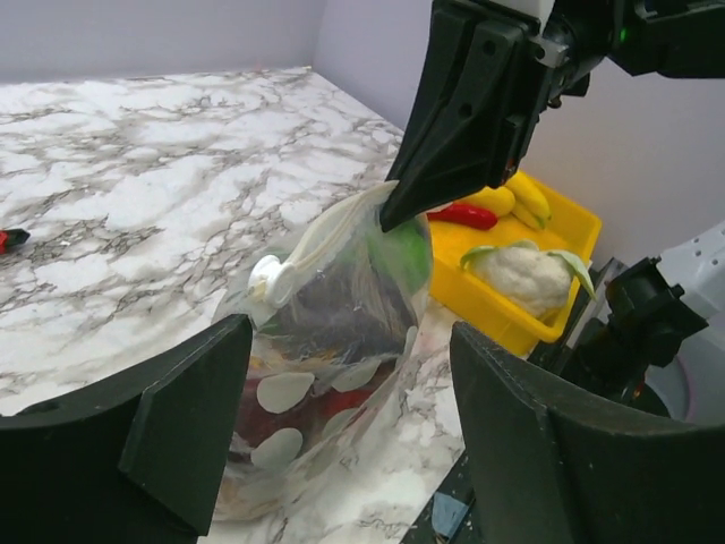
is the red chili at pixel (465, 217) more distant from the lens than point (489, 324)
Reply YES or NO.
YES
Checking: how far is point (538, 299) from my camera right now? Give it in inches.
18.9 in
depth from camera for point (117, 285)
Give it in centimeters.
40.6 cm
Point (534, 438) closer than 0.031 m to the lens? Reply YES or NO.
NO
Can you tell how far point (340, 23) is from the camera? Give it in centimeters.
90.6 cm
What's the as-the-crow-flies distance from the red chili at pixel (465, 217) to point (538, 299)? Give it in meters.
0.234 m
